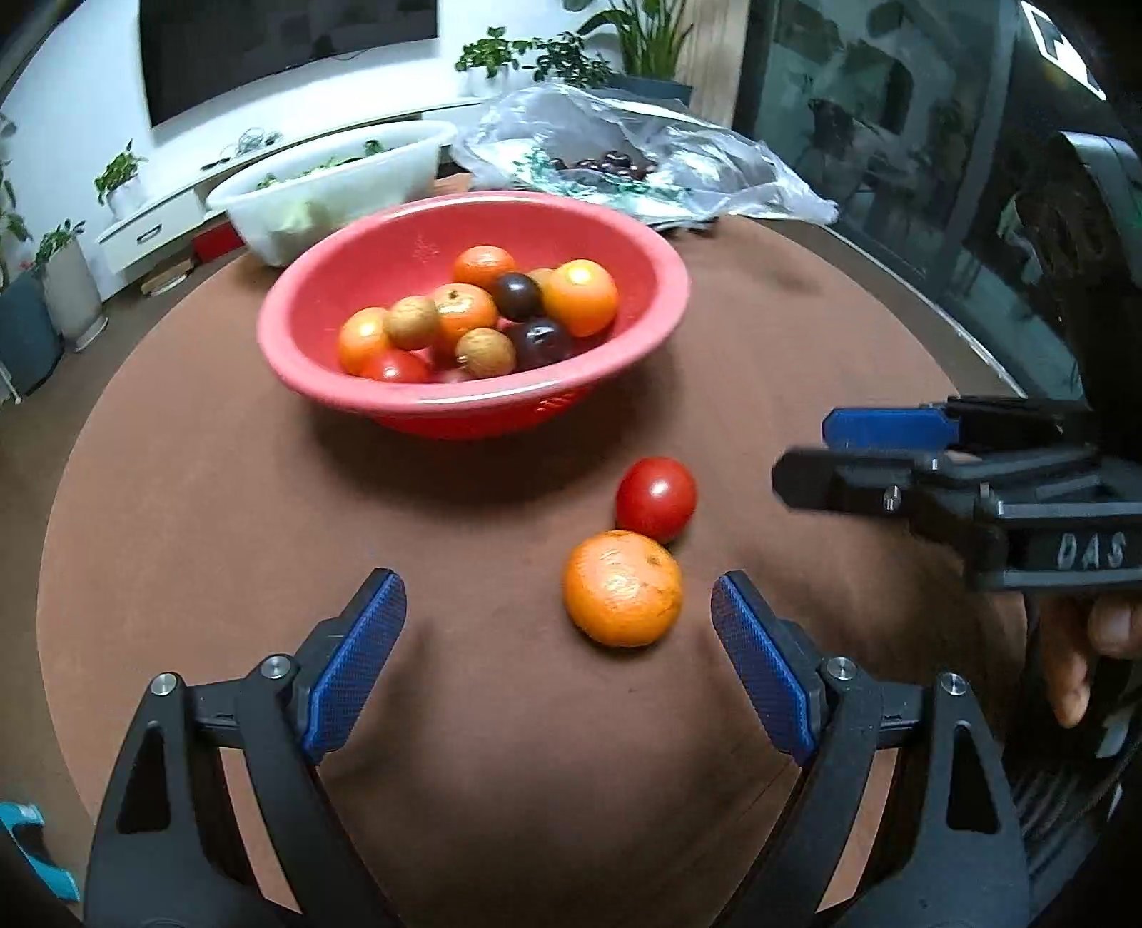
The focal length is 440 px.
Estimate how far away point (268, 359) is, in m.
0.136
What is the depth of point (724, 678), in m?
0.127
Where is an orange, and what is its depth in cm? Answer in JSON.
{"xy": [623, 589], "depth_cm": 12.1}
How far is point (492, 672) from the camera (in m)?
0.128
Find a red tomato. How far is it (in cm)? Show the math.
Location: (655, 498)
Endpoints: (619, 484), (694, 511)
Apparent span = sqrt((694 - 619)^2 + (511 - 484)^2) = 80 px
Actual span ≈ 2.8 cm
Depth = focal length * actual span / apparent span = 440 * 2.8 / 80 = 15.4 cm
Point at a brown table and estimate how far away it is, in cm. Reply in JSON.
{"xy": [215, 500], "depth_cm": 16.0}
